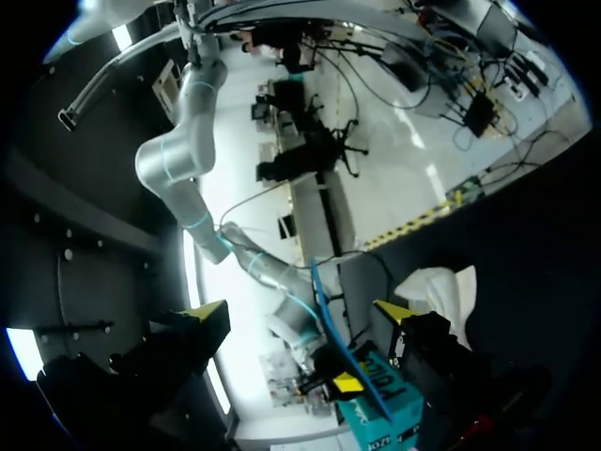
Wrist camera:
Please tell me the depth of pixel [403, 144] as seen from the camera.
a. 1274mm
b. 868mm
a

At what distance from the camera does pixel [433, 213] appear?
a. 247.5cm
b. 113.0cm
b

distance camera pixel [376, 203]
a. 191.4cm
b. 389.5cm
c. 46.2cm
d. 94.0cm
a

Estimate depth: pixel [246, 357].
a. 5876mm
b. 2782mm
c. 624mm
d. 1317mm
b

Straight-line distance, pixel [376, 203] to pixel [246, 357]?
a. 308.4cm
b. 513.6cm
a

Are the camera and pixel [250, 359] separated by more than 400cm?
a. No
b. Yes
a

